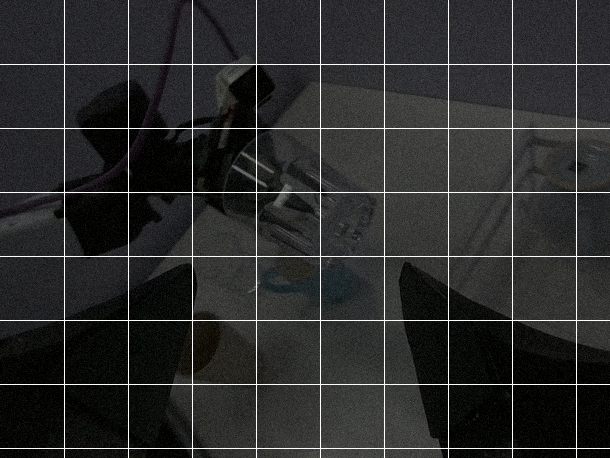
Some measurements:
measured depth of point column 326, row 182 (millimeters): 276
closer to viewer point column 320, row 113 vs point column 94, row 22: point column 94, row 22
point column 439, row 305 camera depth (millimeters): 102
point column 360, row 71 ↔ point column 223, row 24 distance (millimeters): 303
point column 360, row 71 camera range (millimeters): 800
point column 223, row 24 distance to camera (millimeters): 796
